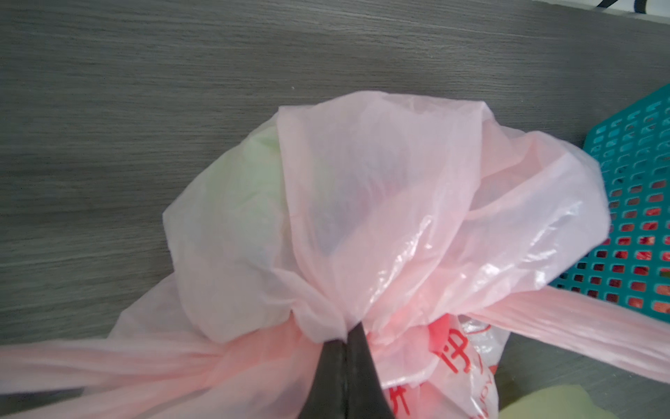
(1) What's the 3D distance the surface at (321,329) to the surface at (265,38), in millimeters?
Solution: 199 mm
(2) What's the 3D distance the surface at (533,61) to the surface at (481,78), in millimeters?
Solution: 75 mm
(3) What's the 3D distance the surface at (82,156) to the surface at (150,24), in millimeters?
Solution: 96 mm
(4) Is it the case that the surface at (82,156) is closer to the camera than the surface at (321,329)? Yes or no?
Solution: no
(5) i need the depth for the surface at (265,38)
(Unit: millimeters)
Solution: 184 mm
